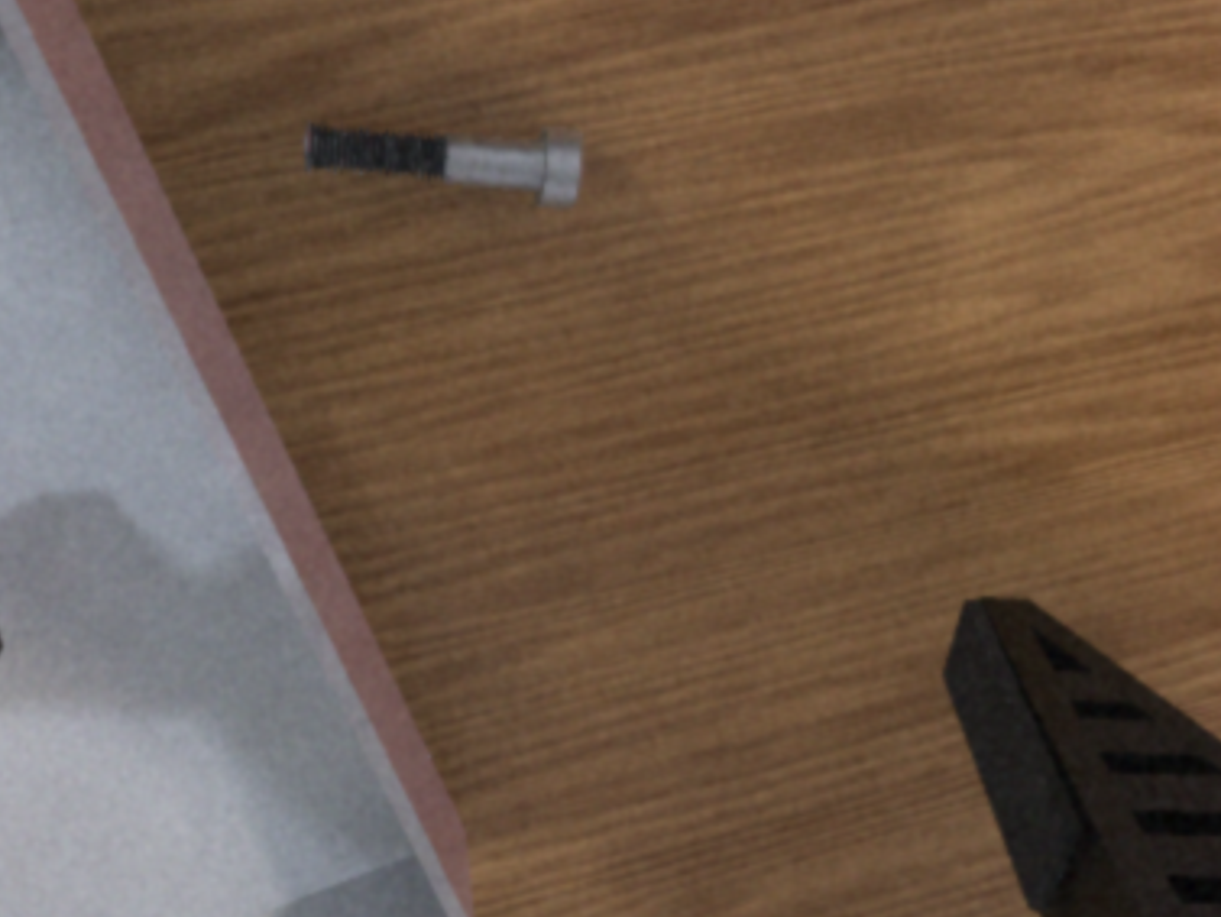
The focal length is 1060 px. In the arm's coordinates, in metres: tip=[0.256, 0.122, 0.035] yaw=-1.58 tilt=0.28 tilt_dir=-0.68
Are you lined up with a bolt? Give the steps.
Bolt: at (458, 157)
Going straight down, the gripper lands at: (453, 494)
Gap right in the image ≈ 0.001 m
Gap up in the image ≈ 0.045 m
Image right, in the arm's axes = (cos(yaw), sin(yaw)) = (cos(-1.58), sin(-1.58)) = (-0.009, -1.000)
Image up, in the arm's axes = (-sin(yaw), cos(yaw)) = (1.000, -0.009)
Move = gap right × image right + gap up × image up = 0.001 × (-0.009, -1.000) + 0.045 × (1.000, -0.009) = (0.045, -0.001) m
New position = tip + move = (0.256, 0.122) + (0.045, -0.001) = (0.301, 0.121) m
Distance to move = √(0.045² + (-0.001)²) = 0.045 m
Lined up (within 0.02 m)? 0.045 ≥ 0.02, so no
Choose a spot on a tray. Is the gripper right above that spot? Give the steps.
Tray: at (92, 533)
Going straight down, the gripper lands at: (453, 494)
Gap right in the image ≈ -0.044 m
Gap up in the image ≈ -0.002 m
Image right, in the arm's axes = (cos(yaw), sin(yaw)) = (cos(-1.58), sin(-1.58)) = (-0.009, -1.000)
Image up, in the arm's axes = (-sin(yaw), cos(yaw)) = (1.000, -0.009)
Move = gap right × image right + gap up × image up = -0.044 × (-0.009, -1.000) + (-0.002) × (1.000, -0.009) = (-0.002, 0.044) m
New position = tip + move = (0.256, 0.122) + (-0.002, 0.044) = (0.254, 0.166) m
Distance to move = √((-0.002)² + 0.044²) = 0.044 m
Lined up (within 0.02 m)? 0.044 ≥ 0.02, so no
